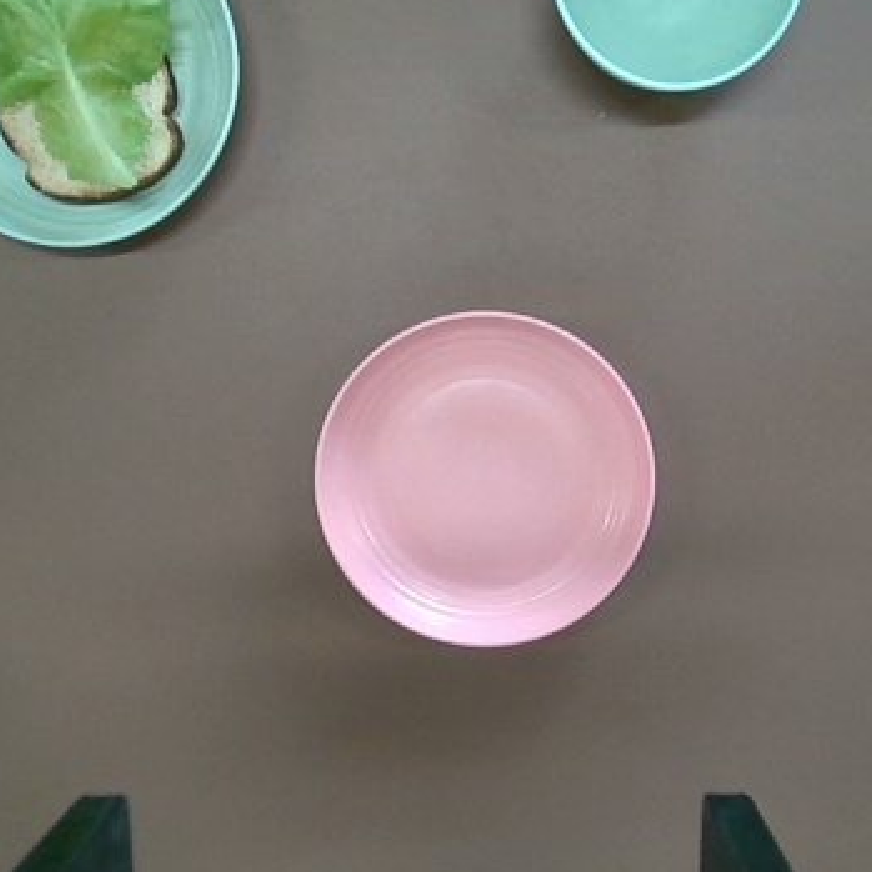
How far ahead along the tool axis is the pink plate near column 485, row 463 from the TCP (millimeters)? 423mm
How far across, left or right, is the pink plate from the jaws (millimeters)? right: 13mm
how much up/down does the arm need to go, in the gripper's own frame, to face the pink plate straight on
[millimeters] up: 18mm
